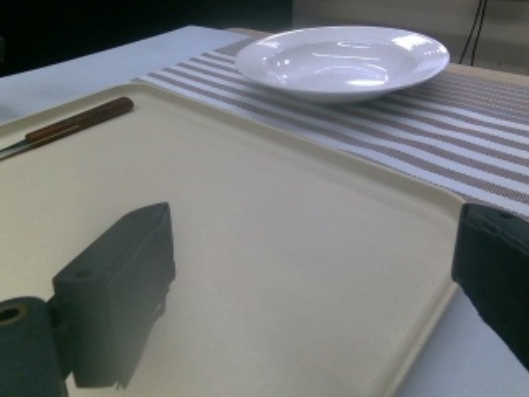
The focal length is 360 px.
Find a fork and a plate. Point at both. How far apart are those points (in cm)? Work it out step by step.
Fork: pixel (55, 131), depth ≈ 31.9 cm
Plate: pixel (344, 57), depth ≈ 42.2 cm
Gap across the image ≈ 29.6 cm
Depth gap = 42.2 - 31.9 = 10.3 cm
Straight-line distance = √(gap across the image² + depth gap²) = √(29.6² + 10.3²) = 31.3 cm
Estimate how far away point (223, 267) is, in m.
0.189
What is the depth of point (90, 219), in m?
0.228
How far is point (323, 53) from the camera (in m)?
0.429
